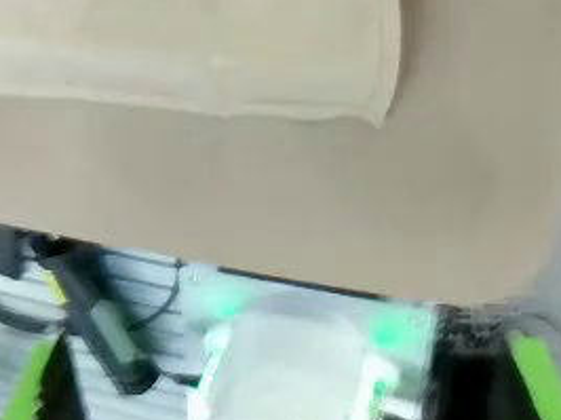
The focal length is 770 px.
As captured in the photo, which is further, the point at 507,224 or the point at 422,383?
the point at 422,383

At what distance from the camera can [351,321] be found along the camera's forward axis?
0.682 m

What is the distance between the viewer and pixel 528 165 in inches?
16.39

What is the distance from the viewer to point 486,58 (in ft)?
1.284

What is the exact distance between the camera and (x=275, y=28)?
411mm

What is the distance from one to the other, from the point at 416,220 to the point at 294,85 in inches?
4.33

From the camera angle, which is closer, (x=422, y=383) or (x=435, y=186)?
(x=435, y=186)

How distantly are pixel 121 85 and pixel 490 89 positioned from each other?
222 millimetres

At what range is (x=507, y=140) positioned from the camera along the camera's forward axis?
0.413 meters

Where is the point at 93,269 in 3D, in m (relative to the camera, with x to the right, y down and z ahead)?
(-0.186, 0.060, 0.748)

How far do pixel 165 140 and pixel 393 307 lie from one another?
0.290m

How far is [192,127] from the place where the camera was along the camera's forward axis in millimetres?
465

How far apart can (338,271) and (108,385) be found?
46.0 cm

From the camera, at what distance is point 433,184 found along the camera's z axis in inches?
17.29

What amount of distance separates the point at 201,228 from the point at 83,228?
0.093 meters

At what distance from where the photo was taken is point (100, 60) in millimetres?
454

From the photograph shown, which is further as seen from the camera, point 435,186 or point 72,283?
point 72,283

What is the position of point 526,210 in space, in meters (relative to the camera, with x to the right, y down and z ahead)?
(0.143, 0.001, 0.431)

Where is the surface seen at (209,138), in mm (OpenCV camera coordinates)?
(-43, -44, 465)

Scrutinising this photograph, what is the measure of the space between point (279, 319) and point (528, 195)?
12.06 inches

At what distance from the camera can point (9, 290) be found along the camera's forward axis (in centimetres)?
81.4
